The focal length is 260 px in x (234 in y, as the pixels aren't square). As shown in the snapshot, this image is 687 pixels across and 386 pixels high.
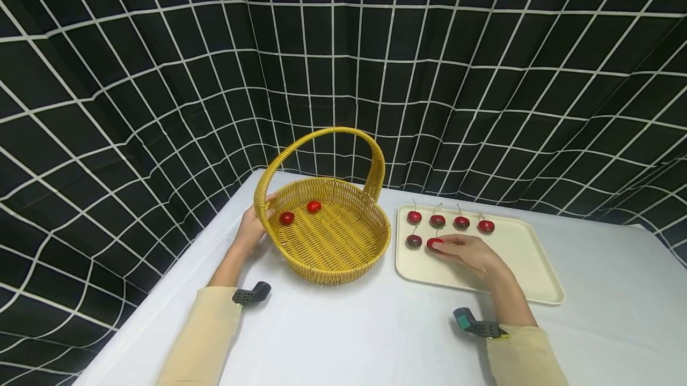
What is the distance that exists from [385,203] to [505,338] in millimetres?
368

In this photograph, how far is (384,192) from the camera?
0.683m

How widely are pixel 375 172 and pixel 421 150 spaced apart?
17.5 cm

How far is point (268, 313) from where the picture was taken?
1.422ft

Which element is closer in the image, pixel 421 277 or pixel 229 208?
pixel 421 277

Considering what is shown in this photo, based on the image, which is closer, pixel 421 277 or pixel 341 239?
pixel 421 277

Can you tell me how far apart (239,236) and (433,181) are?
483 mm

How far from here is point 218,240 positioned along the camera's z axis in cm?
55.1

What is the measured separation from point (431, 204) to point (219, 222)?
49.9 centimetres

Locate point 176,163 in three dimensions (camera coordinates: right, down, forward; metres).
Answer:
(-0.353, -0.071, 0.558)

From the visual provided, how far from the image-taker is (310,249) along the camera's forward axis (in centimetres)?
52.8

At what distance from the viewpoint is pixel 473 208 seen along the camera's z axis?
0.610m

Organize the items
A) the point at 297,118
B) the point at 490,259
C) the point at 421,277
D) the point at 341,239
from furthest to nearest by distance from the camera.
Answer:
1. the point at 297,118
2. the point at 341,239
3. the point at 421,277
4. the point at 490,259

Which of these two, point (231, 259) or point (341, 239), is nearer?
point (231, 259)

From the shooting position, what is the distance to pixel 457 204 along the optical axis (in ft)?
2.000

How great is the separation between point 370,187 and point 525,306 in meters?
0.325

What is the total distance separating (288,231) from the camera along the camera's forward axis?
1.848 ft

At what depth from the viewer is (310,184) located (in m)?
0.606

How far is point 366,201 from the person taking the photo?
22.26 inches

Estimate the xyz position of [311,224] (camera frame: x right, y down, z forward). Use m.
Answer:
(-0.060, 0.080, 0.580)

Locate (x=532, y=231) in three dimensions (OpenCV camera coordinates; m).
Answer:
(0.430, 0.094, 0.565)

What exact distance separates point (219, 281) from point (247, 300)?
0.179ft

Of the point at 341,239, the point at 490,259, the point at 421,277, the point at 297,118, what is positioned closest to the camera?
the point at 490,259
